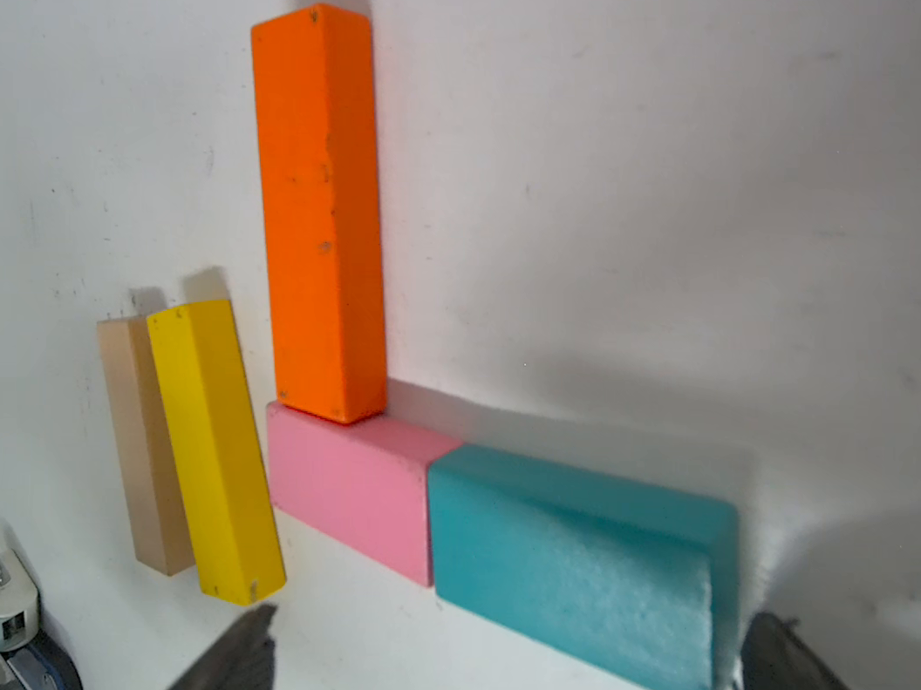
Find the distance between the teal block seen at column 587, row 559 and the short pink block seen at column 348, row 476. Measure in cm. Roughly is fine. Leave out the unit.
6
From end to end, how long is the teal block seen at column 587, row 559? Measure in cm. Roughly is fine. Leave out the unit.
6
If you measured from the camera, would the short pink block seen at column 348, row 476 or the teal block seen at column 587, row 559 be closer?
teal block
